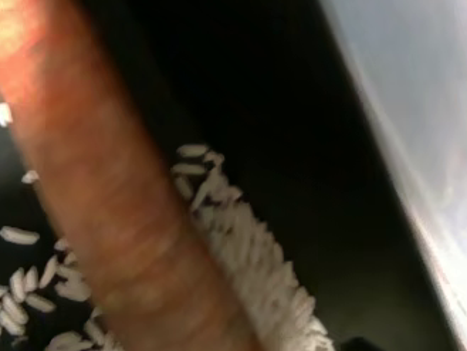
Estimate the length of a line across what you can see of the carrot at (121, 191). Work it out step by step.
Physical span ≈ 2.1 cm
Endpoints: (59, 225), (165, 168)
Span in pixels = √((165 - 59)² + (225 - 168)²) = 120 px
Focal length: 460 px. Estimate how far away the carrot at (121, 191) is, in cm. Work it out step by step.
Depth = focal length · physical span / span in pixels = 460 · 2.1 / 120 = 8.1 cm
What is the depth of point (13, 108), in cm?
7.5
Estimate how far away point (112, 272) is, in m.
0.08
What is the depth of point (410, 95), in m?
0.12
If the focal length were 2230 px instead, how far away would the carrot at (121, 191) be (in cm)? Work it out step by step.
Depth = focal length · physical span / span in pixels = 2230 · 2.1 / 120 = 39.0 cm
